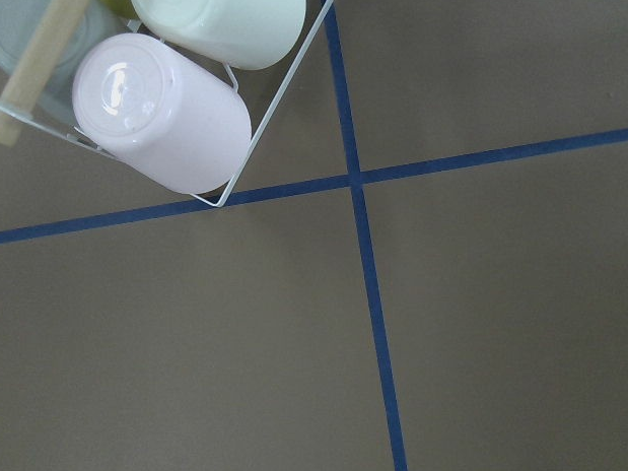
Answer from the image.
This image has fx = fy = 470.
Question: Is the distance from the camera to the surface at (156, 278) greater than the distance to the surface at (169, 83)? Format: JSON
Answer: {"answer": true}

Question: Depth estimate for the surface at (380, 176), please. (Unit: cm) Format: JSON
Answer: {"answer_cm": 37.7}

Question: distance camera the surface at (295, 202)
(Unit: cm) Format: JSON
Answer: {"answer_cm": 38.0}

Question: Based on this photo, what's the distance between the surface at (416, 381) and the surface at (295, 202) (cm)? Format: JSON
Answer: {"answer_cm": 17.2}

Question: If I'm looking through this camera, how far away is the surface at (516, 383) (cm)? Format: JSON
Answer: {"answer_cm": 37.2}

